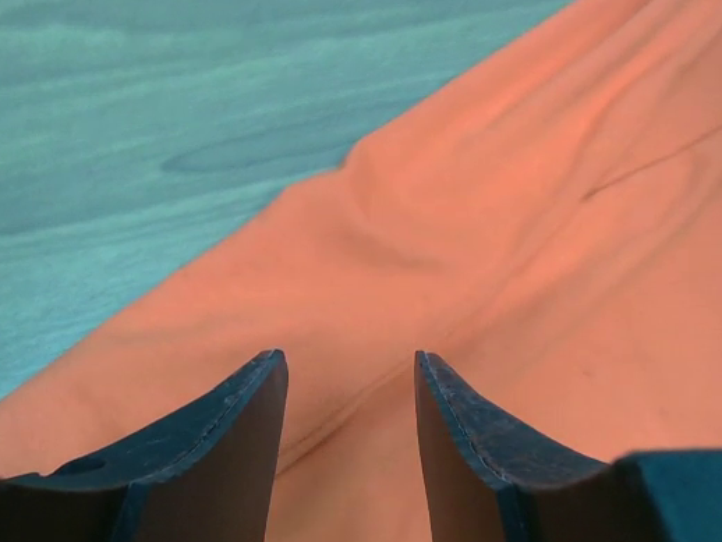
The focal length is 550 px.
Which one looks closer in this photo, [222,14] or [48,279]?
[48,279]

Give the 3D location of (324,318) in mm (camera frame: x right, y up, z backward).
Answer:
(-14, -18, -209)

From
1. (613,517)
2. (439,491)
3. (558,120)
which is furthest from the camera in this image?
(558,120)

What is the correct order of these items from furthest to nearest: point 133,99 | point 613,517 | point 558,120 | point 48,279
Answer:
point 558,120, point 133,99, point 48,279, point 613,517

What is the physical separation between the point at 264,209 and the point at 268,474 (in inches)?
4.48

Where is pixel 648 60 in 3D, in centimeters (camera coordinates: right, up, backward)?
(13.6, 10.0, -26.0)

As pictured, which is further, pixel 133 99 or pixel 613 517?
pixel 133 99

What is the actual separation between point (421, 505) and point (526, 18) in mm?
218

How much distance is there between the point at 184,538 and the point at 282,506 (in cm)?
12.6

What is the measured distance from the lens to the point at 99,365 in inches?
7.57

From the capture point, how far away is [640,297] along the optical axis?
8.90 inches

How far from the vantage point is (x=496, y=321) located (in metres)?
0.215

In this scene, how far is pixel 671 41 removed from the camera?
264 millimetres

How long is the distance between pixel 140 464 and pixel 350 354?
136 mm

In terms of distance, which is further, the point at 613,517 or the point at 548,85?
the point at 548,85

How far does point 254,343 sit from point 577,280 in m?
0.133

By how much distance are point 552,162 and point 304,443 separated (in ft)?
0.516

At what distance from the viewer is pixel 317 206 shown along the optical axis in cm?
21.8

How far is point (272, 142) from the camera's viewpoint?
8.76 inches

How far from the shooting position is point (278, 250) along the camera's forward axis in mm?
212

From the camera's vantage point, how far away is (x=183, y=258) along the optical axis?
206 millimetres

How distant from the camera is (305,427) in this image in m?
0.198

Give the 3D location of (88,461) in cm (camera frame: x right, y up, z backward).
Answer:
(-3.9, -2.7, -7.6)
